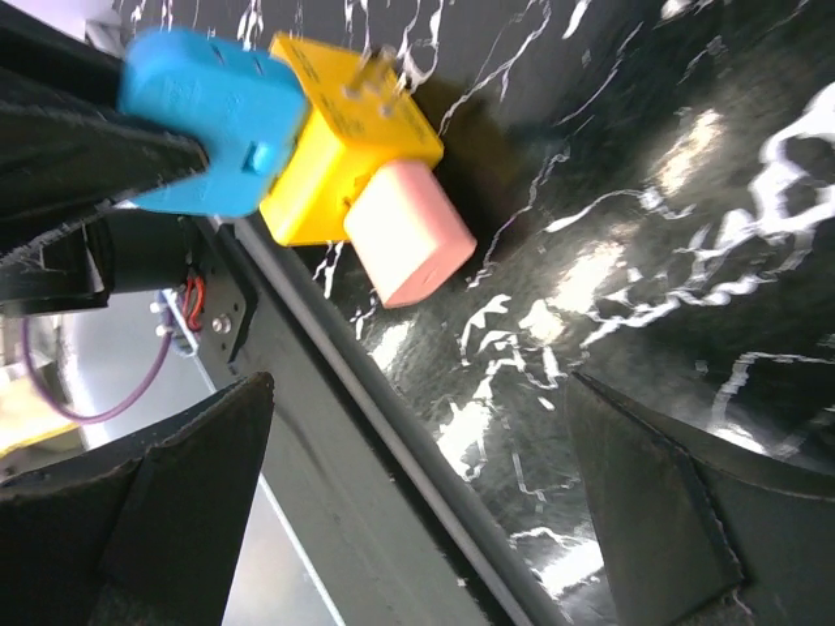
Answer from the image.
Question: If this photo were printed on clear film and viewed from the back, would the bright-blue block seen at <225, 94> be on the left or right of the pink block seen at <407, 231>?
Answer: Right

Question: Would the bright-blue block seen at <225, 94> have a smaller row number than the pink block seen at <407, 231> in an image array where row 0 is the top?
Answer: Yes

Question: If a laser pointer held at the bright-blue block seen at <225, 94> put its dot on the pink block seen at <407, 231>, in which direction across the image was it shining, right or left?
Answer: Right

